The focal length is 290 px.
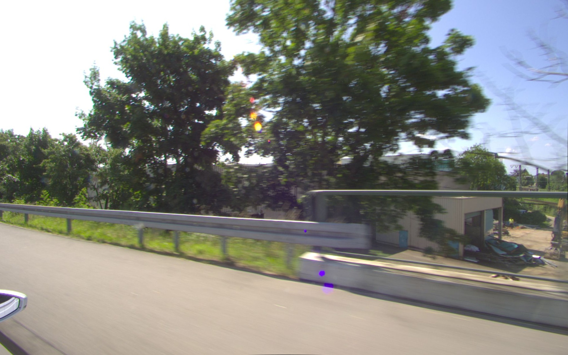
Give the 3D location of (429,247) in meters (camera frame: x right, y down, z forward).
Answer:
(15.85, 6.80, 31.61)

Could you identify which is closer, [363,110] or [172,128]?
[363,110]

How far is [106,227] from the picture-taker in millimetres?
8307

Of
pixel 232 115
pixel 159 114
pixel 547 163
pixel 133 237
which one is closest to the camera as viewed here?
pixel 547 163

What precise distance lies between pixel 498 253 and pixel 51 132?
41054 mm

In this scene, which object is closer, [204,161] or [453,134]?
[453,134]

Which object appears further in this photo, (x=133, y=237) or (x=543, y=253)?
(x=543, y=253)

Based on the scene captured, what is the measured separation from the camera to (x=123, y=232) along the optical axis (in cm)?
786

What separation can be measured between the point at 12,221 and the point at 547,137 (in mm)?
17162

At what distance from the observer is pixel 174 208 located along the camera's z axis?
12892 mm

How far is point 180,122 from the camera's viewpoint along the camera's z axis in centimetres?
1480

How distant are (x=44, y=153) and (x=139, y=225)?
19.6 m

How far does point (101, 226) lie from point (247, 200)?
4.98m

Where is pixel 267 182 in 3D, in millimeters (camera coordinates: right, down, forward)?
(-526, 3, 9282)

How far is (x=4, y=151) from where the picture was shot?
28738 millimetres

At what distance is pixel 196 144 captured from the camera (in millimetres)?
13642

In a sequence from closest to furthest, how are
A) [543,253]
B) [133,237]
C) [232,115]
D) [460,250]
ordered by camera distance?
[133,237] < [232,115] < [460,250] < [543,253]

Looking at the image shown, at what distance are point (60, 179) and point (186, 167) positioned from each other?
405 inches

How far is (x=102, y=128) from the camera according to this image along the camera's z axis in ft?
43.7

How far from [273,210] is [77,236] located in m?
5.57

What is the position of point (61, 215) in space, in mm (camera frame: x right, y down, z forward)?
(-6778, 959, 8829)

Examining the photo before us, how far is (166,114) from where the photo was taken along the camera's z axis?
1311 cm

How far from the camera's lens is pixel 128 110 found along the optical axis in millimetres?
12792
